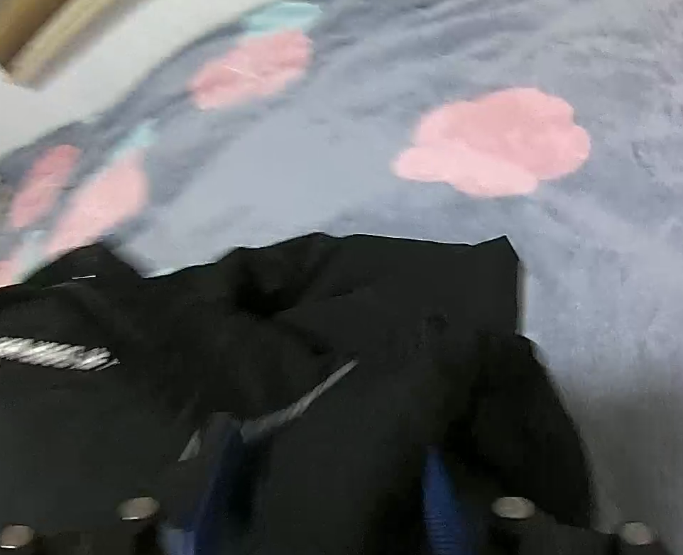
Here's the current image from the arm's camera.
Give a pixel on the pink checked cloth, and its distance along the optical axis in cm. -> I'd need a view that shows the pink checked cloth, and this one doesn't.
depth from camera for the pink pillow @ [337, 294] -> I can't tell, because I don't see any pink pillow.
